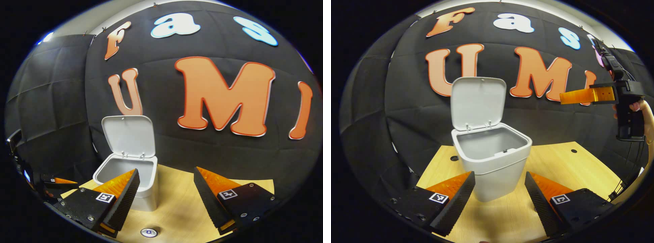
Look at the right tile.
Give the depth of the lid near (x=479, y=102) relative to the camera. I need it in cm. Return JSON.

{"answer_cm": 39.3}

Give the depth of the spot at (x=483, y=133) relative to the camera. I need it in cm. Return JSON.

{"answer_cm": 45.3}

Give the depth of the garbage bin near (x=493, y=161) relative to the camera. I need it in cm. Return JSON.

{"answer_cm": 25.2}

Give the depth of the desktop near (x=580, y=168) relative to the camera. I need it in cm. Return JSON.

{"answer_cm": 46.3}

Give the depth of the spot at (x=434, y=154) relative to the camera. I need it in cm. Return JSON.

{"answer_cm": 75.7}

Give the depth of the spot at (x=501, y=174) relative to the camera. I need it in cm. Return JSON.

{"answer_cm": 29.3}

